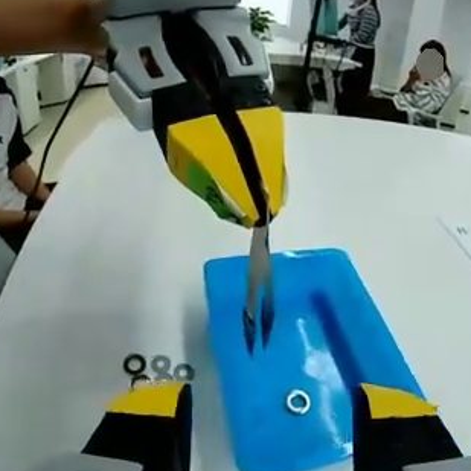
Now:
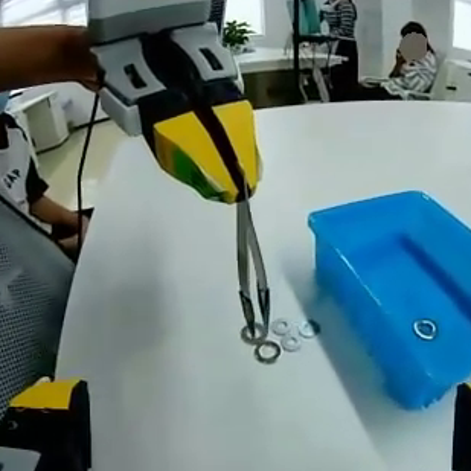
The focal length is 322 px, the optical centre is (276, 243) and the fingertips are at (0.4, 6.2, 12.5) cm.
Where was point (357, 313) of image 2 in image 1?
[224, 373]
